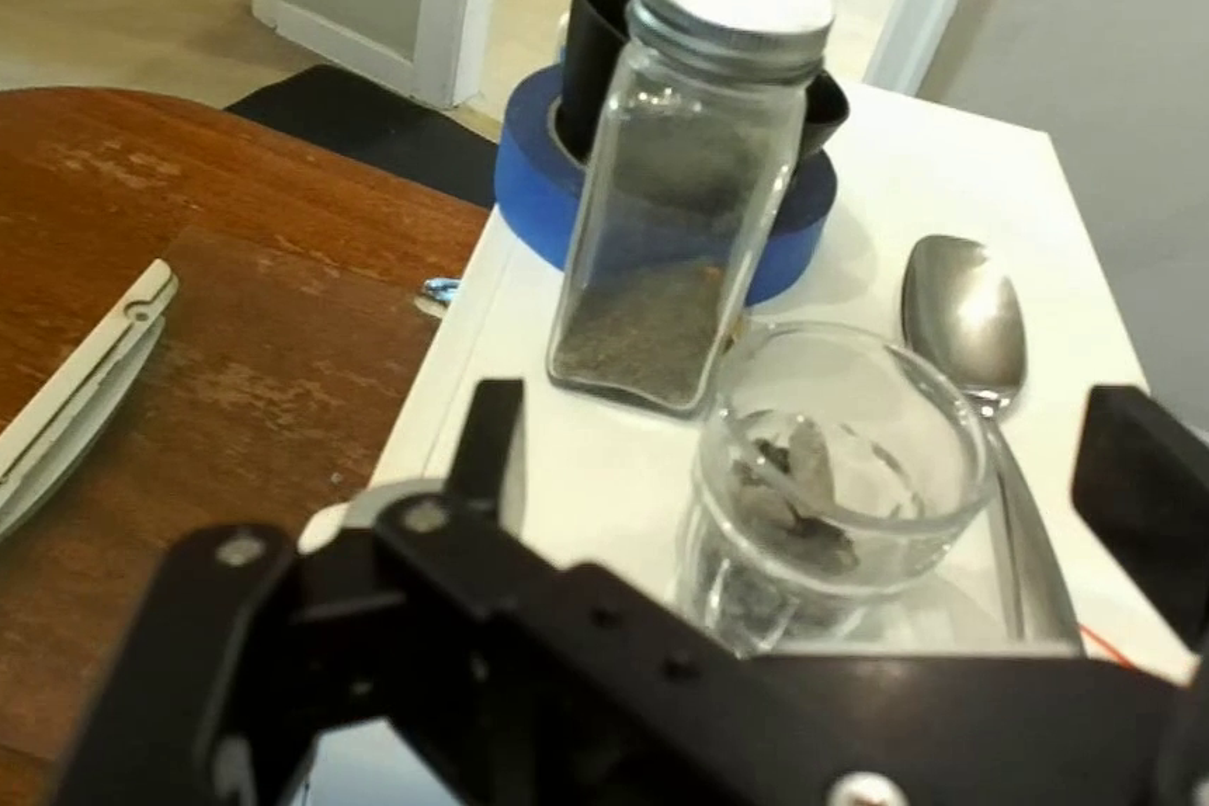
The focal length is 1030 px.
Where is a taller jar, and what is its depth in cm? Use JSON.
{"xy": [699, 122], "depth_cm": 21.5}
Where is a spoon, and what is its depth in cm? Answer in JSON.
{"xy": [962, 309], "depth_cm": 29.8}
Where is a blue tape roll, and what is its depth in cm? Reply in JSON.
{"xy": [537, 172], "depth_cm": 29.8}
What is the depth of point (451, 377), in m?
0.261
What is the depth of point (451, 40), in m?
2.259
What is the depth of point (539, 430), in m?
0.250
